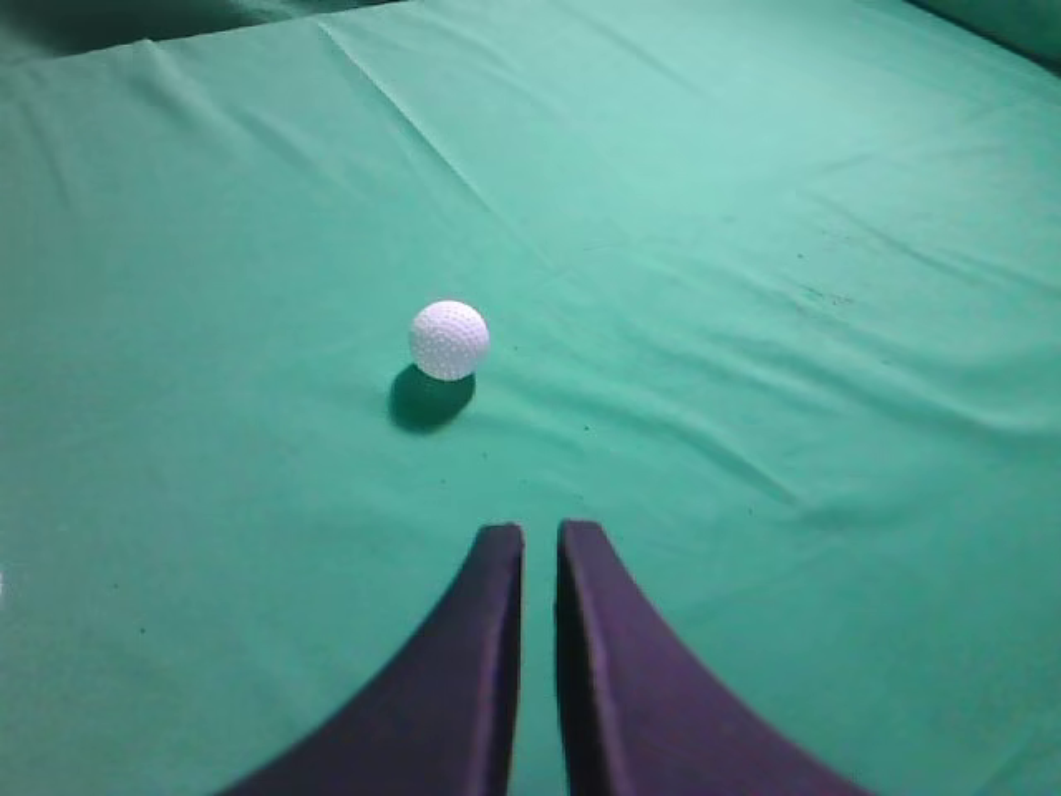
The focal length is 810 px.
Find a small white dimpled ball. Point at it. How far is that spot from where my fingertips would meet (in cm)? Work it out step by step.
Where the fingertips would meet: pixel (545, 585), depth ≈ 12.0 cm
Small white dimpled ball: pixel (448, 335), depth ≈ 38.6 cm
Ahead = object depth - fingertip depth = 38.6 - 12.0 = 26.6 cm
Right of the fingertips ≈ -4.1 cm
Down from the fingertips ≈ -4.8 cm
Distance = sqrt(ahead^2 + right^2 + down^2) = sqrt(26.6^2 + (-4.1)^2 + (-4.8)^2) = 27.3 cm
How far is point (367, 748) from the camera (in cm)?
6.6
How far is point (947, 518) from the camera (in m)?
0.38
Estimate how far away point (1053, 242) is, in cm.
54.5
